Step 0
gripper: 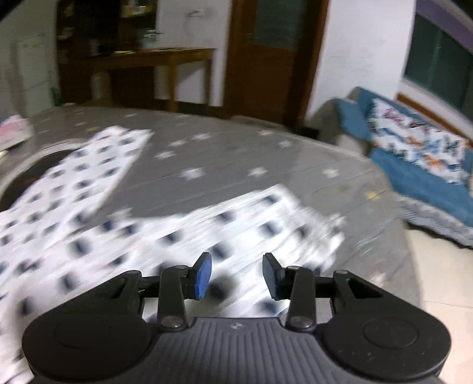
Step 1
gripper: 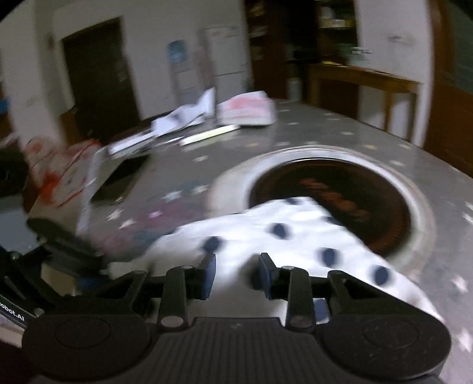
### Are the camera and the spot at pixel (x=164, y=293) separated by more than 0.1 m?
no

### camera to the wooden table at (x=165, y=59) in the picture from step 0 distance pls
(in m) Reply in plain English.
Depth: 1.21 m.

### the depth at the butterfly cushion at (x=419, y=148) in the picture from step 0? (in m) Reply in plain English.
Approximately 1.34 m.

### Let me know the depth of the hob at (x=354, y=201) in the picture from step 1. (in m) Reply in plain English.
Roughly 0.27 m from the viewpoint.

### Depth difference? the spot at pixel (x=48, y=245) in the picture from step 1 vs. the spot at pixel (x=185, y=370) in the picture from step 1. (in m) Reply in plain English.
Something like 0.11 m.

